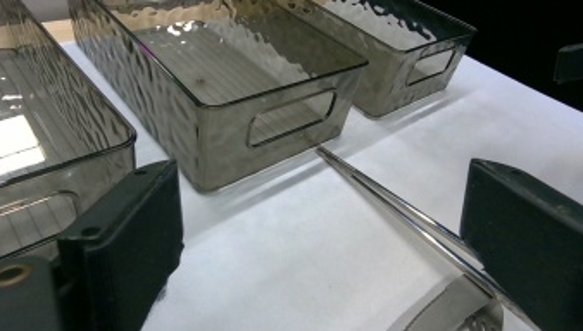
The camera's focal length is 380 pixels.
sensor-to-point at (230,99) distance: 35 centimeters.
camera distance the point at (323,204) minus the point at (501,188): 20 centimeters.
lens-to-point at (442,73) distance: 41 centimeters.
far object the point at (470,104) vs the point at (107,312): The point at (470,104).
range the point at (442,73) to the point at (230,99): 24 centimeters.
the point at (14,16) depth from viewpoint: 30 centimeters.
